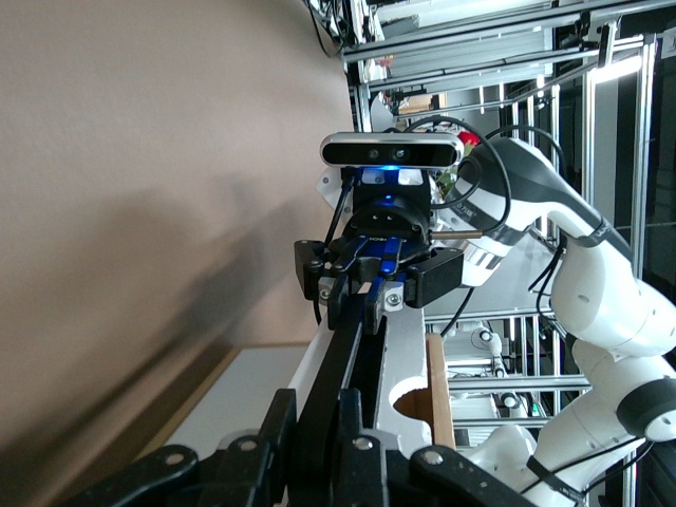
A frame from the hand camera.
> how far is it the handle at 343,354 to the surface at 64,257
17.2 centimeters
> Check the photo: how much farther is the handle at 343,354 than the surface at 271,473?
8.0 centimeters
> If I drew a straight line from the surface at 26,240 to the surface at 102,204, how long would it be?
6.0 centimeters
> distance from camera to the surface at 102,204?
26.7 centimeters
